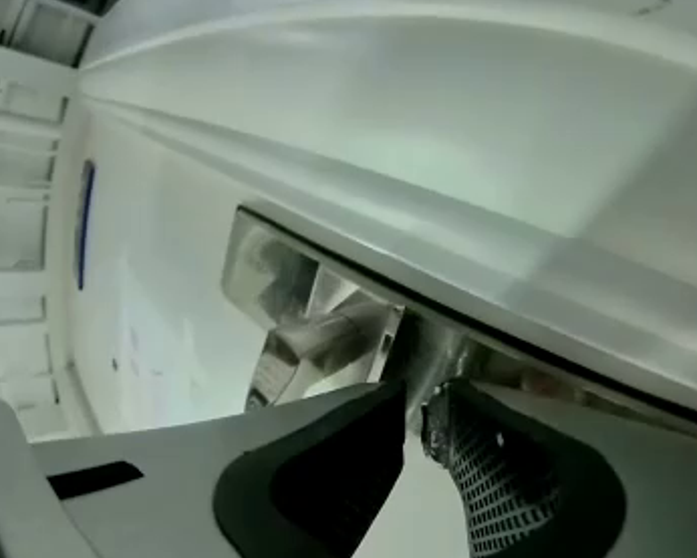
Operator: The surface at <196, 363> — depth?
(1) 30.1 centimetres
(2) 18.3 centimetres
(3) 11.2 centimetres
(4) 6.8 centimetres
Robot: (1)
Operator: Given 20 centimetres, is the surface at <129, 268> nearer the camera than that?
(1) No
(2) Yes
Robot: (1)
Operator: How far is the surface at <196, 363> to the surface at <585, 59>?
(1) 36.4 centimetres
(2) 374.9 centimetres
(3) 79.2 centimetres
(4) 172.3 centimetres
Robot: (1)
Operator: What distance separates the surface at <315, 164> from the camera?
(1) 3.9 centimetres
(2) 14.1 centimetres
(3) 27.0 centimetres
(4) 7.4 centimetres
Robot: (2)
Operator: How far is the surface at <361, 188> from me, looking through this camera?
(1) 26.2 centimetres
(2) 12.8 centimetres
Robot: (2)
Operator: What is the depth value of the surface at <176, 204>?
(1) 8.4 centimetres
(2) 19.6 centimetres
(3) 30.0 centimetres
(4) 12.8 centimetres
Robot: (3)
